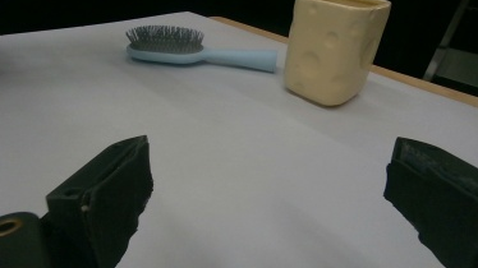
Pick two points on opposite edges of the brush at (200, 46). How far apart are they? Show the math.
Actual span ~ 20.9 cm
Endpoints: (131, 41), (276, 53)
Span in the image = sqrt((276 - 131)**2 + (53 - 41)**2) = 145 px
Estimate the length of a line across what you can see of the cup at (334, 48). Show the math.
Actual span ~ 9.6 cm
Endpoints: (289, 40), (373, 56)
Span in the image = sqrt((373 - 289)**2 + (56 - 40)**2) = 86 px
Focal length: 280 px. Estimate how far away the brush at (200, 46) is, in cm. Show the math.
Distance from the camera = focal length * actual span / span in the image = 280 * 20.9 / 145 = 40.4 cm
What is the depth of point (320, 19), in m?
0.280
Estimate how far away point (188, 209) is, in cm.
19.4
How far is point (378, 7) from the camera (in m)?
0.275
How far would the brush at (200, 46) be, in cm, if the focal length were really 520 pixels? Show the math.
Distance from the camera = focal length * actual span / span in the image = 520 * 20.9 / 145 = 75.0 cm
